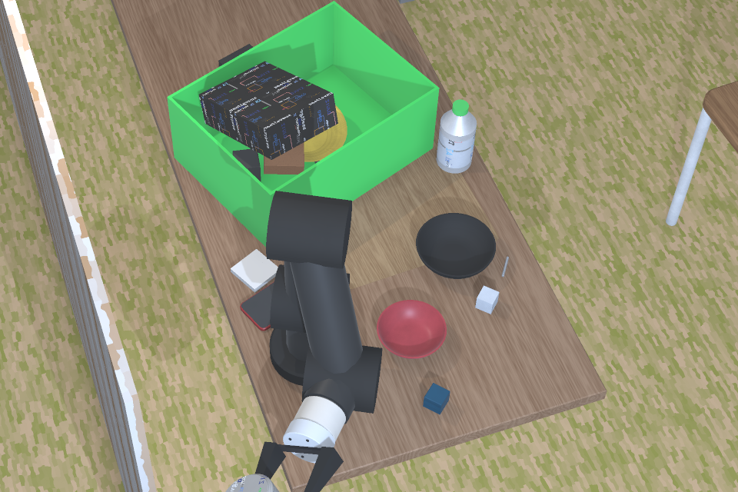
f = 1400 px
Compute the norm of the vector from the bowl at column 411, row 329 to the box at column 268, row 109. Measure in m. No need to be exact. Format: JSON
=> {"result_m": 0.5}
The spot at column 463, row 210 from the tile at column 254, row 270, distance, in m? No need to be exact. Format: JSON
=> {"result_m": 0.4}
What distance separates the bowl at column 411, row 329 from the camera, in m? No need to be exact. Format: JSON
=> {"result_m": 2.5}
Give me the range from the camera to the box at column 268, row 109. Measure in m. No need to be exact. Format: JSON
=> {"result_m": 2.5}
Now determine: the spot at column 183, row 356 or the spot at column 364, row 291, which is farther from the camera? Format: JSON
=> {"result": "spot at column 183, row 356"}
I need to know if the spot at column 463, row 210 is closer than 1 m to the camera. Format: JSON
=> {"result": false}
